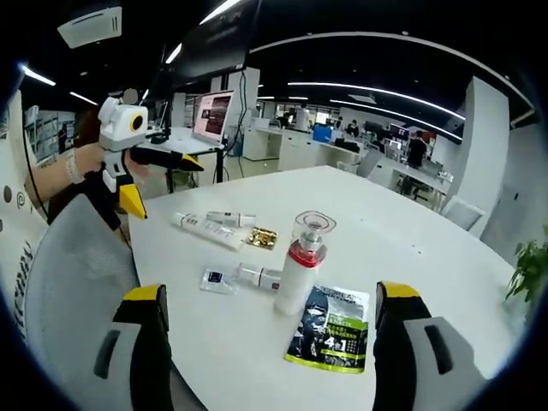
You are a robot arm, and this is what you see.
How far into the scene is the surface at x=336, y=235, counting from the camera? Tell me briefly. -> The surface at x=336, y=235 has a depth from the camera of 452 millimeters.
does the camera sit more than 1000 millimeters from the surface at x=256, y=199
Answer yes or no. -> no
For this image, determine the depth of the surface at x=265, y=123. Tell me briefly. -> The distance from the camera to the surface at x=265, y=123 is 3606 millimeters.
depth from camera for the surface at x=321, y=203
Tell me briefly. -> The camera is separated from the surface at x=321, y=203 by 620 millimeters.
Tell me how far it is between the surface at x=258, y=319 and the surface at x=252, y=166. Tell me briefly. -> Straight-line distance, the surface at x=258, y=319 to the surface at x=252, y=166: 3401 millimeters.
